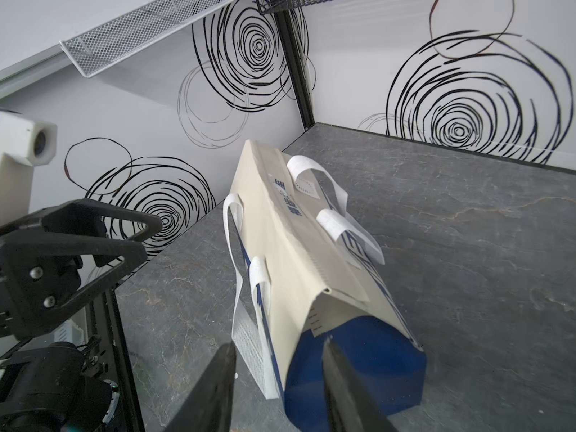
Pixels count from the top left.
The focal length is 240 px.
Prompt: does the surface at (x=276, y=51) sit closer to the lens than the surface at (x=409, y=72) does
(Y/N)
Response: N.

Prompt: From the camera, how far is the surface at (x=407, y=176)?
Response: 50 cm.

Prompt: the surface at (x=213, y=191) further from lens than the surface at (x=144, y=77)
(Y/N)
Response: Y.

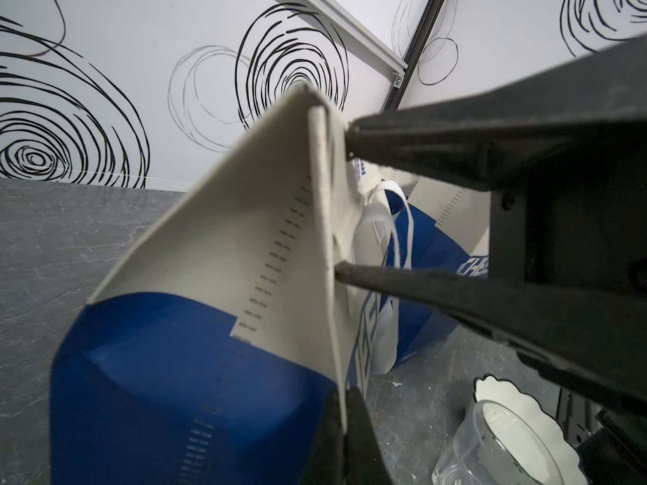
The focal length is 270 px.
Prompt: does the surface at (x=347, y=19) sit closer to the lens than the surface at (x=549, y=346) does
(Y/N)
Response: N.

Prompt: From the camera, how far is the surface at (x=343, y=161)?
Response: 8 cm.

Prompt: the surface at (x=636, y=445) further from lens than the surface at (x=104, y=207)
(Y/N)
Response: N.

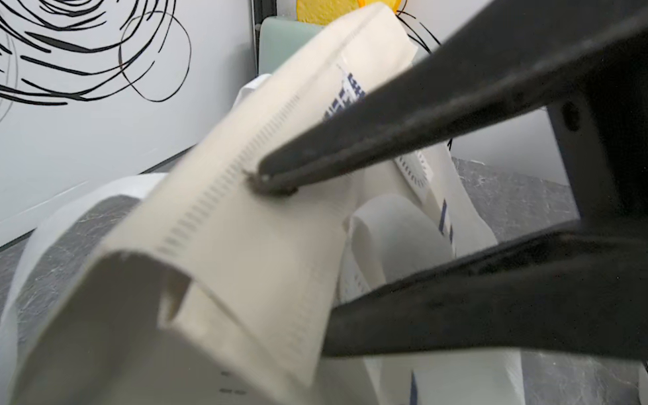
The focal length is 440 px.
Prompt: does the surface at (x=0, y=176) sit closer to the lens than the surface at (x=174, y=64) does
(Y/N)
Response: Y.

Prompt: From the camera, how far is the surface at (x=32, y=49)?
Response: 52 cm.

Prompt: the surface at (x=590, y=12) further from lens than the surface at (x=312, y=219)
(Y/N)
Response: N.

